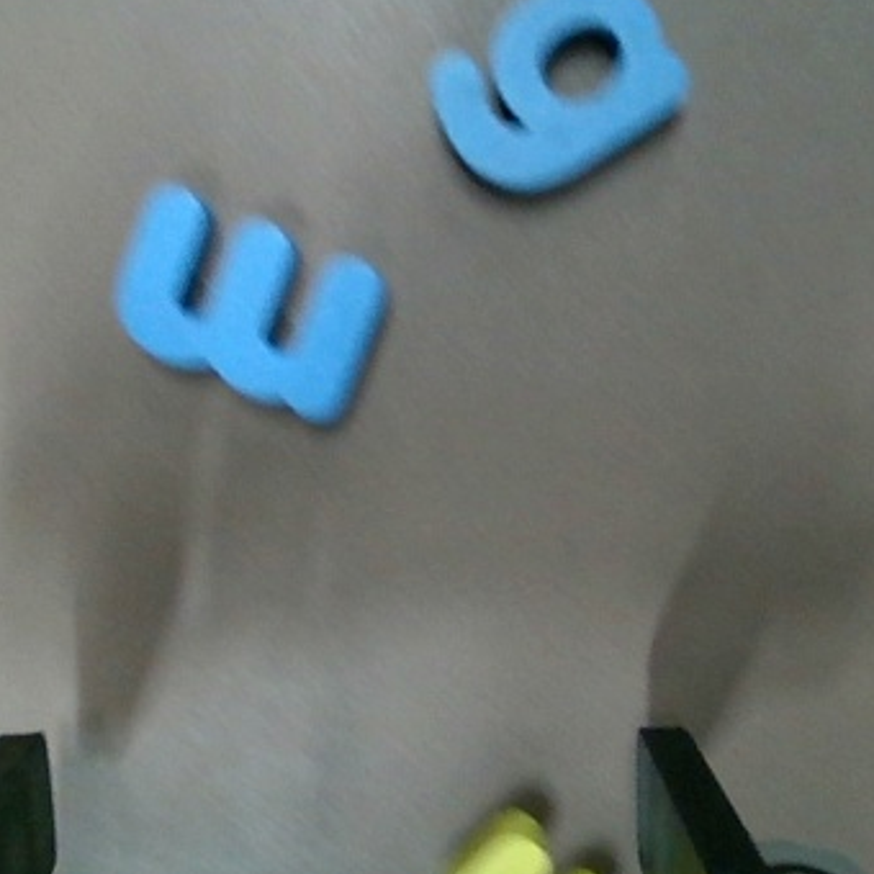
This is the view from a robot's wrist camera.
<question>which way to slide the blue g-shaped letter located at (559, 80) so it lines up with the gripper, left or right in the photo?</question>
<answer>left</answer>
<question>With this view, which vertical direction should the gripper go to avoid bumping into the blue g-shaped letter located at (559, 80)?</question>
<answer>down</answer>
